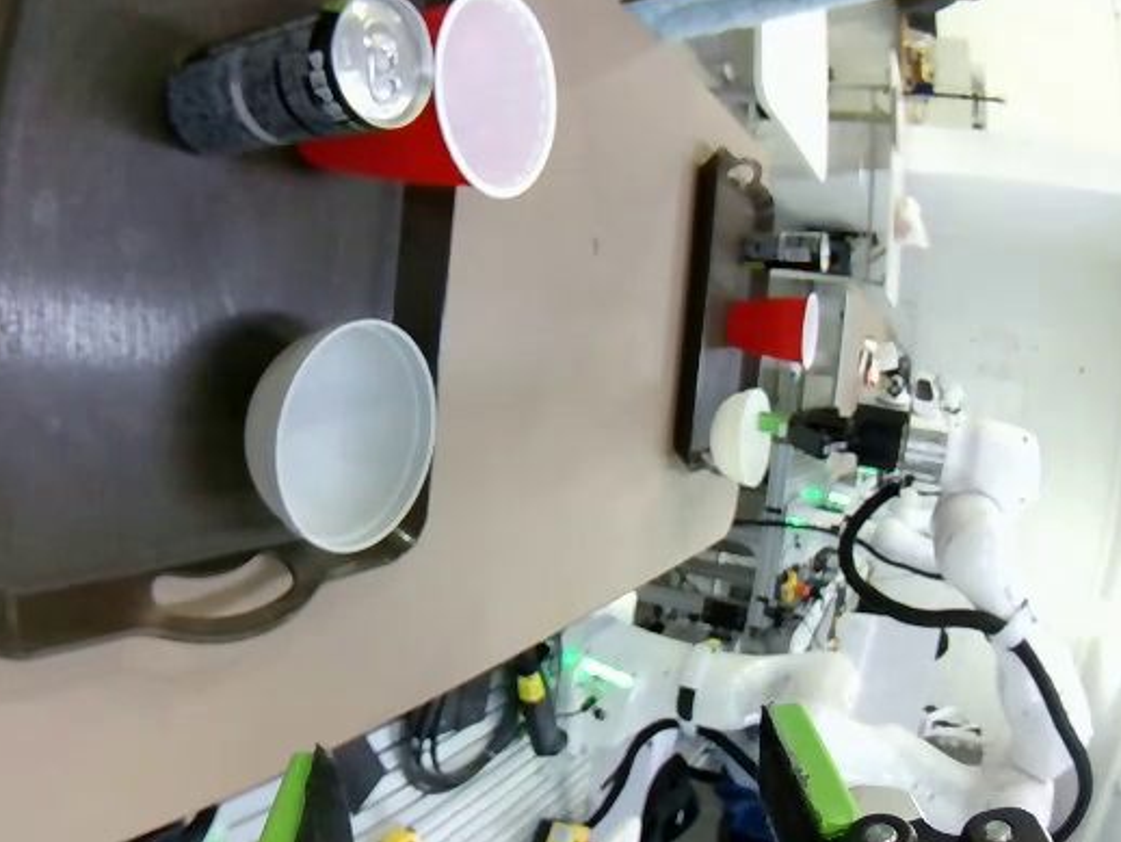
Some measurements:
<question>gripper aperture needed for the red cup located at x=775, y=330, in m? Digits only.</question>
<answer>0.073</answer>
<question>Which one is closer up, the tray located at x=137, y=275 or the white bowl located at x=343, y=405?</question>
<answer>tray</answer>
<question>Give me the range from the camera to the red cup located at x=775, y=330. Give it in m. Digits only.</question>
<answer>0.966</answer>
